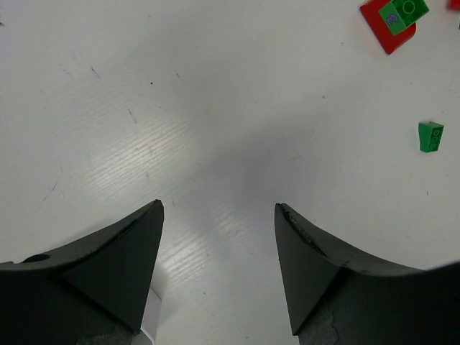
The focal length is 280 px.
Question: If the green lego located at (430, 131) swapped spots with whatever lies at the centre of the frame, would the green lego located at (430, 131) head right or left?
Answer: Left.

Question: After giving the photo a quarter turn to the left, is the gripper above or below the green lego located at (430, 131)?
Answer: Below.

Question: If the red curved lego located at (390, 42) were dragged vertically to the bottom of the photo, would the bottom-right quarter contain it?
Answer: Yes.

